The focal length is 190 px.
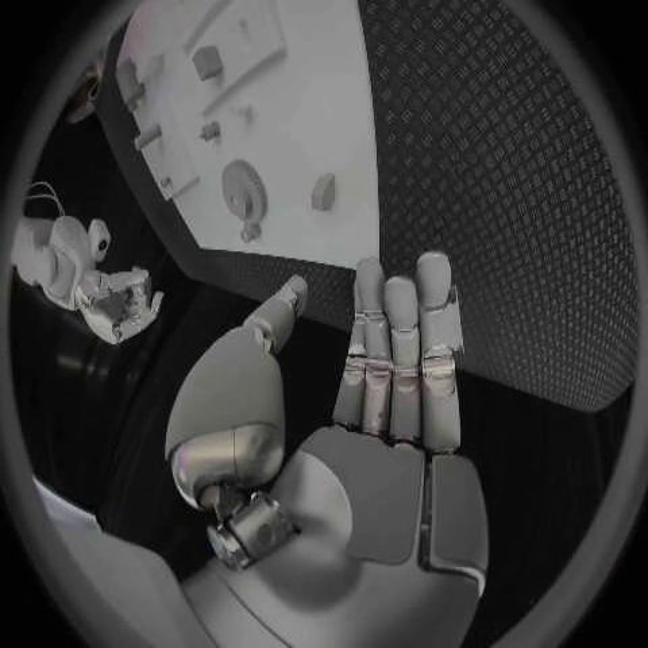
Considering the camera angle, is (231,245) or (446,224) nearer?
(446,224)

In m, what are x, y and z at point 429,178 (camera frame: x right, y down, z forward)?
(0.074, -0.084, 0.106)

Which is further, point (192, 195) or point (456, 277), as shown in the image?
point (192, 195)

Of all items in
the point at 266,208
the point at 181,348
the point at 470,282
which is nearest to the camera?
the point at 470,282

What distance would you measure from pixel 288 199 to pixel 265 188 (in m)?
0.029

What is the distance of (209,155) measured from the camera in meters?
0.160

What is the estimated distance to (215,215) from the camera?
0.239m

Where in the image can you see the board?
(312, 81)

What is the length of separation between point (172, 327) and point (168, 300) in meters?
0.162

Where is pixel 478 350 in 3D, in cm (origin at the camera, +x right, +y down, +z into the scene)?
(18.5, 2.5, 18.4)

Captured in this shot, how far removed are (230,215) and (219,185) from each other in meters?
0.040

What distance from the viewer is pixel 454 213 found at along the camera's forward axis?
4.44 inches

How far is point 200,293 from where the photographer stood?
1.199 m

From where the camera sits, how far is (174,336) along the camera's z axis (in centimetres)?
104.9

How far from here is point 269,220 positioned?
20.6cm

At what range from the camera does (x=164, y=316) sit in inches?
38.70

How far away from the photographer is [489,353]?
0.579 feet

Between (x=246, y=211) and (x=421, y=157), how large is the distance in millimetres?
177
